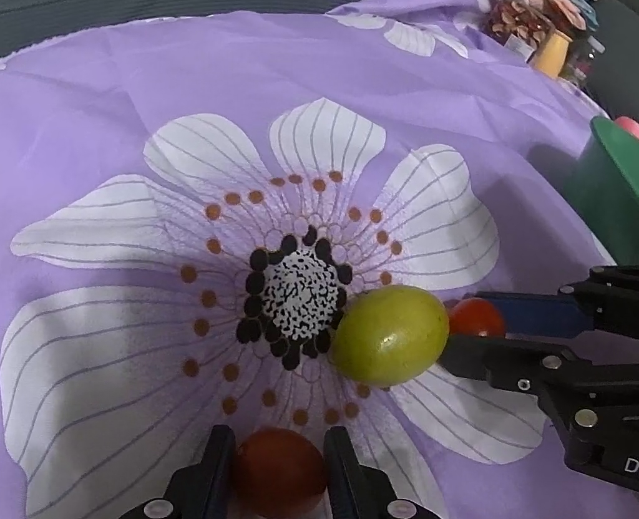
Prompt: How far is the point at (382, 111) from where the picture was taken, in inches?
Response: ~10.2 in

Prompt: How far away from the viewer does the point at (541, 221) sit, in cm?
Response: ~19.9 cm

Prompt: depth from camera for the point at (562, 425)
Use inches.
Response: ~3.5 in

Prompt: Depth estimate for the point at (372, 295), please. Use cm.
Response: ~13.5 cm

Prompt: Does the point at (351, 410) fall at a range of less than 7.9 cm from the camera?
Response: No

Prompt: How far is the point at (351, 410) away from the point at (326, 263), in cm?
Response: ~5.7 cm

